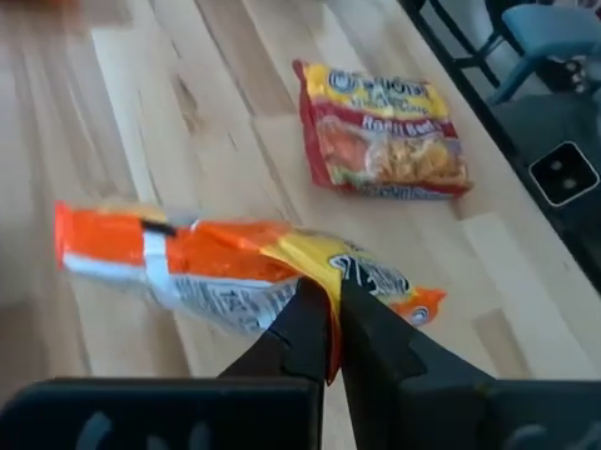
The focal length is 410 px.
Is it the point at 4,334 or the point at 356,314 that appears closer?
the point at 356,314

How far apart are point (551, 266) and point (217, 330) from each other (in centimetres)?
27.0

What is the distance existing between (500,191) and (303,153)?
0.18 metres

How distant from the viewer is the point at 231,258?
11.2cm

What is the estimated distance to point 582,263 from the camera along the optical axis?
33.5cm

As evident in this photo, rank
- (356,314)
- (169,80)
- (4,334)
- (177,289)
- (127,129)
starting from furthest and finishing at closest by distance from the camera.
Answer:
(169,80) > (127,129) > (4,334) > (177,289) > (356,314)

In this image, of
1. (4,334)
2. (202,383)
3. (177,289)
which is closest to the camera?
(202,383)

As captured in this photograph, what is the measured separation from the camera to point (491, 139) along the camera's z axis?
0.38m

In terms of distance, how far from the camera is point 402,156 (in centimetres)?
28.4

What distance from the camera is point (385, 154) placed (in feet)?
0.92

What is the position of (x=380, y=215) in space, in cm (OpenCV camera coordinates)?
(5.8, -0.7, 29.6)

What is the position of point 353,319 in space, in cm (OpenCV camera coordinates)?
(1.1, 1.9, 8.1)

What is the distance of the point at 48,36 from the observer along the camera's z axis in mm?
280

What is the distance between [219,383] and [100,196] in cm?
23.2

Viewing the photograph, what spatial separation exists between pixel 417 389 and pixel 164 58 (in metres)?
0.31

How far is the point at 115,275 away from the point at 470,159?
1.043 ft

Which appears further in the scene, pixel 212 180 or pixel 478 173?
pixel 478 173

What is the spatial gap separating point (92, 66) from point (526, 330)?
358 mm

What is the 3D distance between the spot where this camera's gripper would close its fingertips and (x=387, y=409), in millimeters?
47

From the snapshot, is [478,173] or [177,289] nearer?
[177,289]

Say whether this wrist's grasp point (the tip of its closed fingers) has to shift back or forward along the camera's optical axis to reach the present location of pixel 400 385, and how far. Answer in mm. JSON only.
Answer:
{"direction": "back", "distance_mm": 51}

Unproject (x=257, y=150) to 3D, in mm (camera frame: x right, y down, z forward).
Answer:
(-31, -53, 289)

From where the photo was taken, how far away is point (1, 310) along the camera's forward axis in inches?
7.67

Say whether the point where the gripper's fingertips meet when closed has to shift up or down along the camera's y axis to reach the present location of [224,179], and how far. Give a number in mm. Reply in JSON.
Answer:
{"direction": "up", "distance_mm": 50}

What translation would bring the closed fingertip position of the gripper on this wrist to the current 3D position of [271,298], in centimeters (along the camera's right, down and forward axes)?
(-1.7, 0.0, 0.1)

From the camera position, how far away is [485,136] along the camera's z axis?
1.242ft

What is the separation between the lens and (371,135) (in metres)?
0.29
